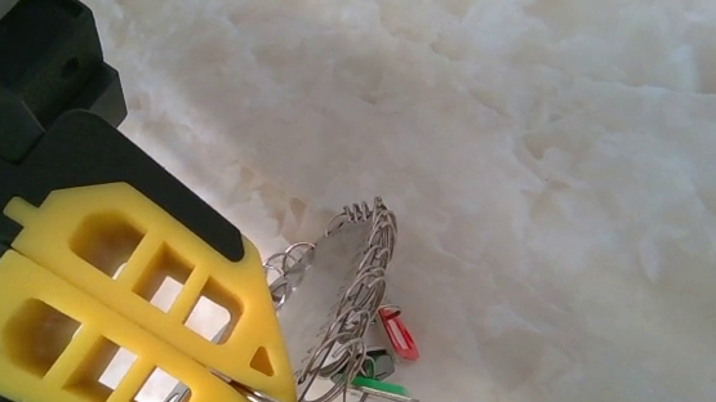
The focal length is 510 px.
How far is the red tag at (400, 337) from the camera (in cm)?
22.5
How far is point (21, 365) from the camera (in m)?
0.081
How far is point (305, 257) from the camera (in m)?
0.243
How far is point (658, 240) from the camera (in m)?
0.209
